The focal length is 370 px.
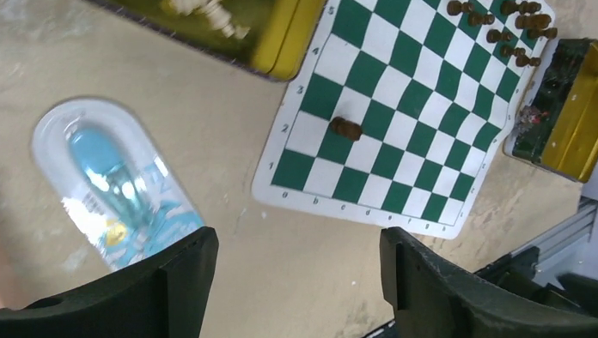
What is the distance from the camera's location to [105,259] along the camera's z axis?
0.988 feet

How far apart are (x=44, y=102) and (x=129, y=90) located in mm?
52

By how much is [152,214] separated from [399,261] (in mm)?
240

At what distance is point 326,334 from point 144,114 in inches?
13.22

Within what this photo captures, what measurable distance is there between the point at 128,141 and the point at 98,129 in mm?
22

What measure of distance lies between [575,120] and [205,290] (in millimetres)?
654

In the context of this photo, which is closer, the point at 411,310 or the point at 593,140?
the point at 411,310

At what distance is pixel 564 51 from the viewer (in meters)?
0.461

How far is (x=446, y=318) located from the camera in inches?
3.09

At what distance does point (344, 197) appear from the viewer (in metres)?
0.398

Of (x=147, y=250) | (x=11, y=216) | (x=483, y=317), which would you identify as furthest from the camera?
(x=147, y=250)

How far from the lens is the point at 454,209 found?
49.4 cm

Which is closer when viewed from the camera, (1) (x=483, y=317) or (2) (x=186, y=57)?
(1) (x=483, y=317)

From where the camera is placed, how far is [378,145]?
397 mm

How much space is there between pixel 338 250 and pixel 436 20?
27.2 cm

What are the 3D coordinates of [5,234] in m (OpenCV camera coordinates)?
(-0.205, 0.046, 0.269)

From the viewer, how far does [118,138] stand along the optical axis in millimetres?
279

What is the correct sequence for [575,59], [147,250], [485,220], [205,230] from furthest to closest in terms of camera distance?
1. [485,220]
2. [575,59]
3. [147,250]
4. [205,230]

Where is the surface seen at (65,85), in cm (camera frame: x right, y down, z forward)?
(-15.7, -5.6, 25.8)

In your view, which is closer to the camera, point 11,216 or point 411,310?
point 411,310

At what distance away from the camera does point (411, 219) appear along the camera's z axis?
46.1cm

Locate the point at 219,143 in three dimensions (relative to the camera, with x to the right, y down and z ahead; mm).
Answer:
(-67, -21, 318)

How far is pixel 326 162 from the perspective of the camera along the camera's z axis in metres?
0.373
